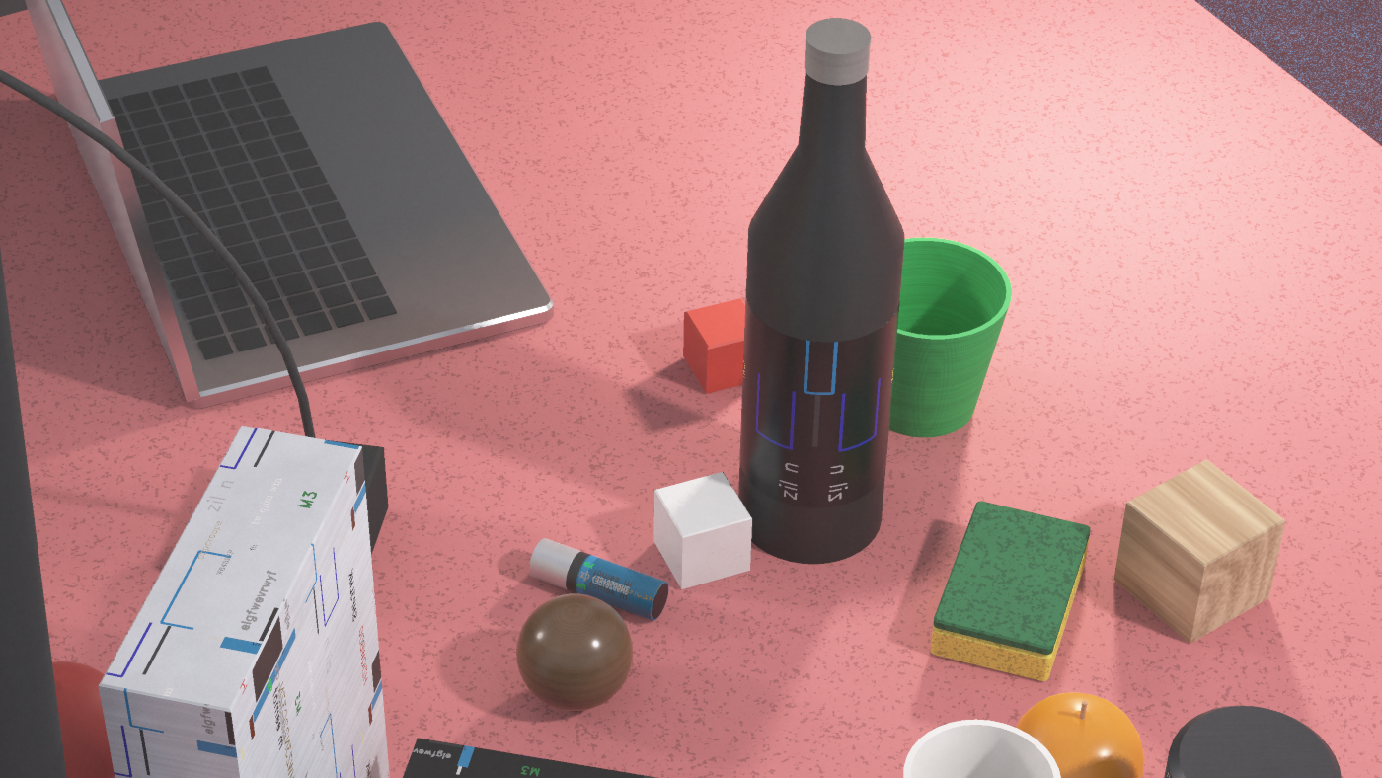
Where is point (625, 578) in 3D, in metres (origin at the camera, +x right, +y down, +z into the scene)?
(-0.033, 0.095, 1.405)

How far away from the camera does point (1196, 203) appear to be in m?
1.684

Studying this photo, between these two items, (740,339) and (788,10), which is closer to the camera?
(740,339)

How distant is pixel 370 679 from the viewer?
1.250m

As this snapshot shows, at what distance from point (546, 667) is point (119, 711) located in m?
0.295

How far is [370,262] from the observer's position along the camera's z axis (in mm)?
1609

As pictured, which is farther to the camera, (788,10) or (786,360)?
(788,10)

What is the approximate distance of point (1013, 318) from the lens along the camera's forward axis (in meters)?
1.598

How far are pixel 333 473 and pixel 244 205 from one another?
51.9cm

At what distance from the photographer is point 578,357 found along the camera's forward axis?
1566mm

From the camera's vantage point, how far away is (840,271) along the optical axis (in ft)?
4.333

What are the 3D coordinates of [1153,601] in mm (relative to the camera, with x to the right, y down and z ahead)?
(235, 108, 1416)

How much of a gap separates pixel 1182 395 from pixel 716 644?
325 mm

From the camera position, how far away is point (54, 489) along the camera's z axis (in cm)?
147.8

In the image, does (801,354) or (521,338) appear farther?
(521,338)

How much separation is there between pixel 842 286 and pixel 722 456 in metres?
0.208

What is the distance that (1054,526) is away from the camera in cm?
143.1
